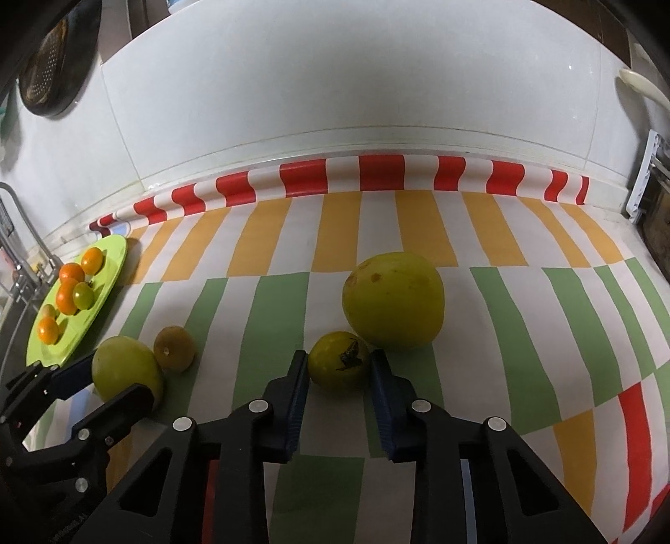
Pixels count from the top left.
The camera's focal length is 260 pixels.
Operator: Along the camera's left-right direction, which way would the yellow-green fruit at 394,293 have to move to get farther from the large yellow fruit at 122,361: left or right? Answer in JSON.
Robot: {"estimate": "right"}
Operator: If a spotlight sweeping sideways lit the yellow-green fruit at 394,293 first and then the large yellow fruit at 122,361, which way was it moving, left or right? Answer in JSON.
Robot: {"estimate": "left"}
